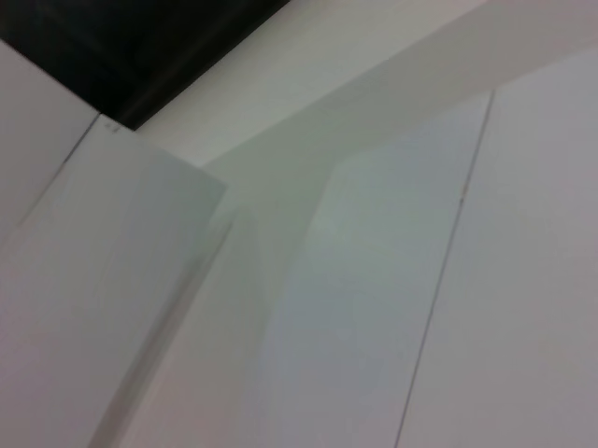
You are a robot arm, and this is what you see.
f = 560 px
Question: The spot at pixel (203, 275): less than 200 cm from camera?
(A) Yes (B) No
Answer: (A)

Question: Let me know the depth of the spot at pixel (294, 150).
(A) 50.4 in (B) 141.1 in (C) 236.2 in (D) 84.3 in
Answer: (A)

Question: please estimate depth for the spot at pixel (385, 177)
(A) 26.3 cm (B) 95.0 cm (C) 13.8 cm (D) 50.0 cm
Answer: (B)

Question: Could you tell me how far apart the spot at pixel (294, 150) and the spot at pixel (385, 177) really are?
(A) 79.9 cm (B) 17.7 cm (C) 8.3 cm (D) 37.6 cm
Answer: (D)

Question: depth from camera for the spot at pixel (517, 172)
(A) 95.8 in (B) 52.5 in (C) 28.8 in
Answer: (C)

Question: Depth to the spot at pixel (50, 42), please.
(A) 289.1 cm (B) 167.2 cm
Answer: (A)

